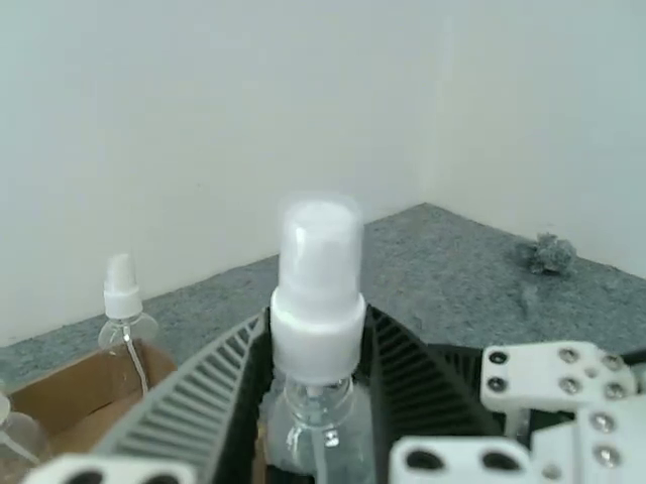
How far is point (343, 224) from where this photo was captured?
10.4cm

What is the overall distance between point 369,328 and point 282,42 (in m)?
0.574

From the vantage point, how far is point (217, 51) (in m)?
0.555

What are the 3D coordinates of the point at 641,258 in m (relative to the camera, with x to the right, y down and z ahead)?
(0.475, 0.019, 0.681)

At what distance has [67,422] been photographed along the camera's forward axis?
414 millimetres

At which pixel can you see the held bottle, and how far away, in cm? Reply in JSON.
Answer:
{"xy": [323, 428], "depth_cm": 13.4}

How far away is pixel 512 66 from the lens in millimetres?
737

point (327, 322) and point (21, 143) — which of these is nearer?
point (327, 322)

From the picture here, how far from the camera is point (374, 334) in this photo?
112mm

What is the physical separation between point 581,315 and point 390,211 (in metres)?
0.384

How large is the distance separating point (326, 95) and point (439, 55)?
0.877ft

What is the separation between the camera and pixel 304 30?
2.039ft

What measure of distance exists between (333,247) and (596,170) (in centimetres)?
72.7

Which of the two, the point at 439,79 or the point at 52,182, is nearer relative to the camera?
the point at 52,182

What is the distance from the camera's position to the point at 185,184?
59.1cm

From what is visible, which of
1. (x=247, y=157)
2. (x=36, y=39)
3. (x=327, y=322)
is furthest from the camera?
(x=247, y=157)

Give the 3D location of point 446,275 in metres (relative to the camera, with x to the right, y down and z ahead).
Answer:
(0.193, 0.047, 0.713)

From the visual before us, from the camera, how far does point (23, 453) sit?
30.2 cm
